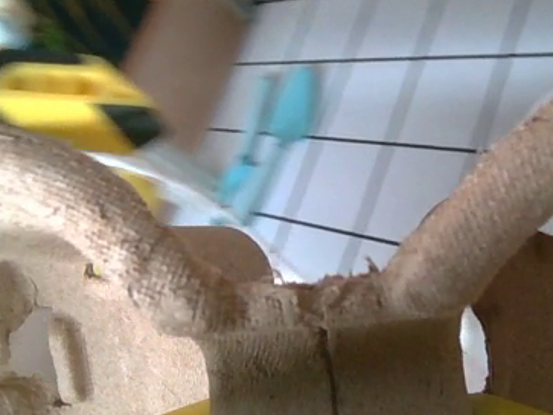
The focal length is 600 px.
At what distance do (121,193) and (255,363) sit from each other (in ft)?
0.079

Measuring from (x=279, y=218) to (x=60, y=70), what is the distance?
1.492 ft

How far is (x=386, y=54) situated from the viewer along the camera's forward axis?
65.9 centimetres

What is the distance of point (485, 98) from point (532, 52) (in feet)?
0.193

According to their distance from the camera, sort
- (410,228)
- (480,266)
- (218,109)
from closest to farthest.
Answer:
(480,266) → (410,228) → (218,109)

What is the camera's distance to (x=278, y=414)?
65mm

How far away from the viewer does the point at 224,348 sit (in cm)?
6.8

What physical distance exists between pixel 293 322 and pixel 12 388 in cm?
6.9

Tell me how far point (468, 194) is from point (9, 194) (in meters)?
0.052

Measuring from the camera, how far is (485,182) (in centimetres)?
6.2

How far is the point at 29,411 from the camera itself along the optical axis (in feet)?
0.368

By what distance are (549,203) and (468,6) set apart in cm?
60.6

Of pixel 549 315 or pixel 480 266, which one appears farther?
pixel 549 315

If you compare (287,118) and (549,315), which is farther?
(287,118)

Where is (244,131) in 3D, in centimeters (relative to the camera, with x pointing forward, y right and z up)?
(76.3, -3.8, 9.4)

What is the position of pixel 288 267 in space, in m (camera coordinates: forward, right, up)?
(0.638, 0.014, -0.063)

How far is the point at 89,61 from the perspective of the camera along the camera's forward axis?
240mm

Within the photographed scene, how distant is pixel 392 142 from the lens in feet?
1.993

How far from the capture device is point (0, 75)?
23.2 cm

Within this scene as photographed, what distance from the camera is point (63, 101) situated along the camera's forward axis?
0.225m

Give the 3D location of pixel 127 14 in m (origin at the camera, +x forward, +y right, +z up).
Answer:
(0.815, -0.195, 0.255)

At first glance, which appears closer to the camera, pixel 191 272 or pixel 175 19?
pixel 191 272

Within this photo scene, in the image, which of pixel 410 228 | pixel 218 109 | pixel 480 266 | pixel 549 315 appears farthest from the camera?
pixel 218 109
